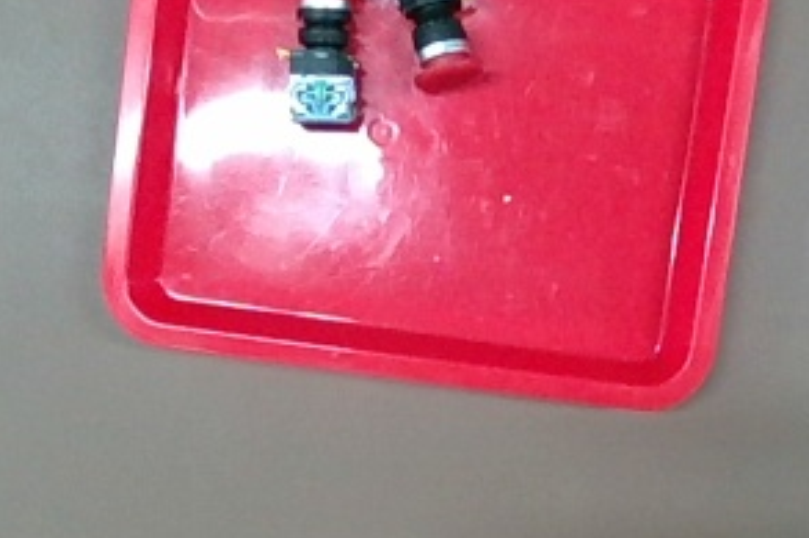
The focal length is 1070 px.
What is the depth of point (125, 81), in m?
0.560
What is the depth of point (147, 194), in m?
0.577
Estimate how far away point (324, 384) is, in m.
0.607
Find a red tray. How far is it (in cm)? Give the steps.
Pixel: (523, 227)
Opposite edges: (124, 87), (742, 175)
Apparent span = √((742 - 124)² + (175 - 87)²) = 624 px
Physical span ≈ 33.2 cm
Distance = focal length × physical span / apparent span = 1070 × 33.2 / 624 = 56.9 cm
